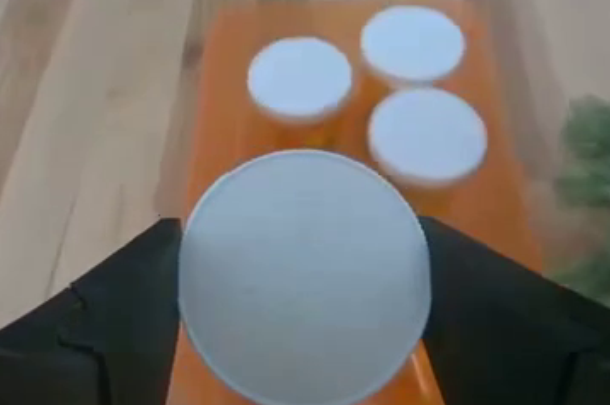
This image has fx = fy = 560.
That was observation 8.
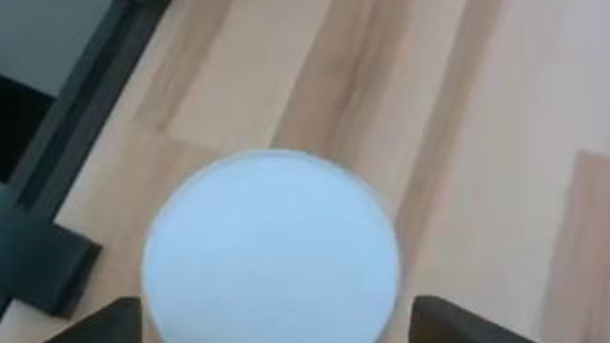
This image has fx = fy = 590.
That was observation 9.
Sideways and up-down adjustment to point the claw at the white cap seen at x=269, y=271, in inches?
0.1 inches left, then 0.4 inches up
